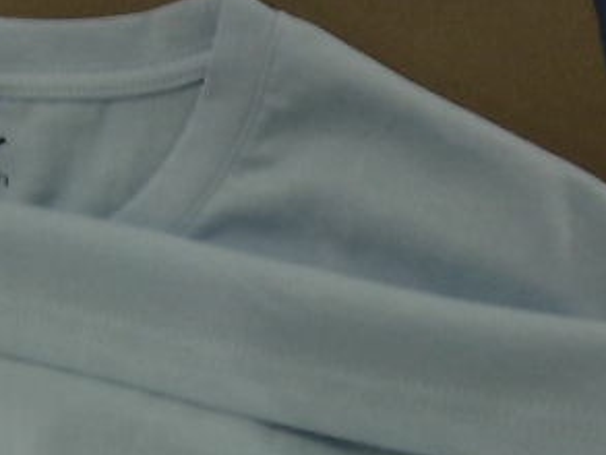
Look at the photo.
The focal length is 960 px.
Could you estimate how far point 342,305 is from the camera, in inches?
About 10.7 inches from the camera.
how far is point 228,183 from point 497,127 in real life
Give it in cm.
Best guess: 7.9 centimetres.
